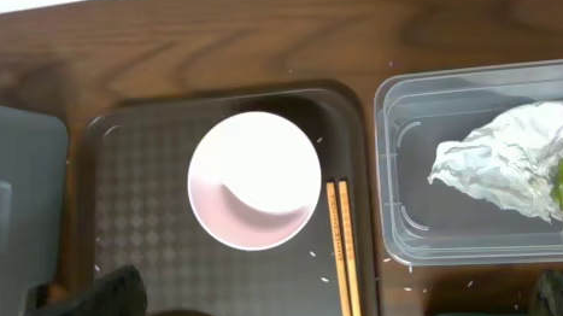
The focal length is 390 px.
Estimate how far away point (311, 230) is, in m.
0.374
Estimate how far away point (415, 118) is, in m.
0.369
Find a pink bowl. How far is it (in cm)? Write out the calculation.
Pixel: (254, 167)
Endpoints: (205, 230), (303, 132)
Size in pixels = sqrt((303 - 205)^2 + (230 - 132)^2) = 139 px
Real size: about 12.2 cm
Depth = focal length * real size / size in pixels = 390 * 12.2 / 139 = 34.2 cm
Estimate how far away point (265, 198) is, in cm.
38.0
